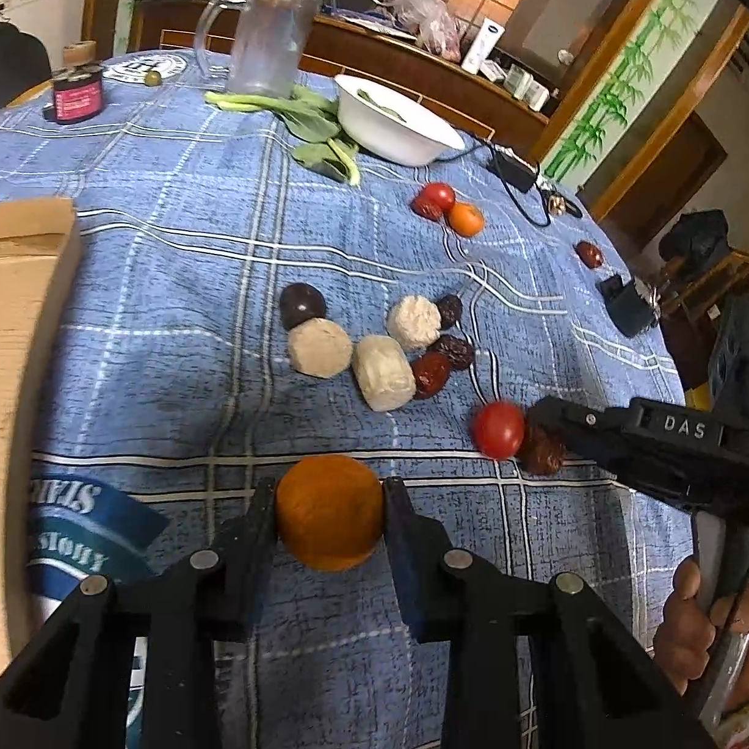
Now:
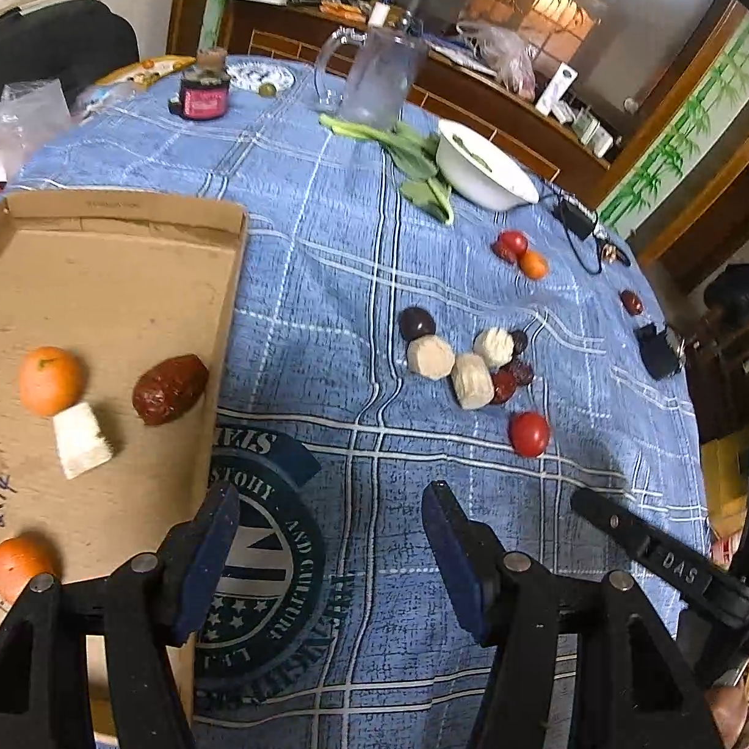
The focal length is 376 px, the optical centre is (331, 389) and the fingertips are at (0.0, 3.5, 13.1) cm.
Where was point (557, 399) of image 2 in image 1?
[511, 377]
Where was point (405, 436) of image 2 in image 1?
[284, 463]
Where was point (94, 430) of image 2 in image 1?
out of view
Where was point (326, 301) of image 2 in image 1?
[173, 296]
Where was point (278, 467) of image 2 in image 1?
[106, 529]
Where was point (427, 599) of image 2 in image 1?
[344, 677]
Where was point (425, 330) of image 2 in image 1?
[310, 313]
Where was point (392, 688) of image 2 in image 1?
out of view
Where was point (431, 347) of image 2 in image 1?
[314, 335]
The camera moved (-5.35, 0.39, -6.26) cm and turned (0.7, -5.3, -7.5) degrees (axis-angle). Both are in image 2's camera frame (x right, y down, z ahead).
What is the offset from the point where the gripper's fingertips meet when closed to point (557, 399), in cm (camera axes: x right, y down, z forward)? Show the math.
Same point in image 1: (511, 377)
Lens distortion: too large to triangulate
Depth ≈ 28.2 cm
Right of the camera ≈ 19.5 cm
Down from the camera ≈ 0.9 cm
Offset = (right, down, depth) − fingertips = (19.5, 0.9, 28.2) − (0.0, 3.5, 13.1) = (19.5, -2.6, 15.1) cm
Between the fingers? no
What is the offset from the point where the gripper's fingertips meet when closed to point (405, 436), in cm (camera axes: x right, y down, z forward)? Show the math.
Same point in image 1: (284, 463)
Lens distortion: small
Without the rotation = (284, 463) rotated by (-0.7, 5.3, 7.5) degrees = (309, 463)
Shift in x = 309 − 405 = -96 px
Pixels from centre = 309 − 331 = -22 px
Depth = (focal length × move right − pixels from centre × move ahead) / shift = (376 × (-5.35) − (-22) × (-6.26)) / (-96) = (-2011.6 − 137.72) / (-96) = -2149.32 / (-96) = 22.4 cm
Right of the camera = (x − centre x) × depth / focal length = (405 − 331) × 22.4 / 376 = 4.4 cm
Down from the camera = (y − centre y) × depth / focal length = (436 − 389) × 22.4 / 376 = 2.8 cm
Offset = (right, down, depth) − fingertips = (4.4, 2.8, 22.4) − (0.0, 3.5, 13.1) = (4.4, -0.7, 9.3) cm
Between the fingers? no
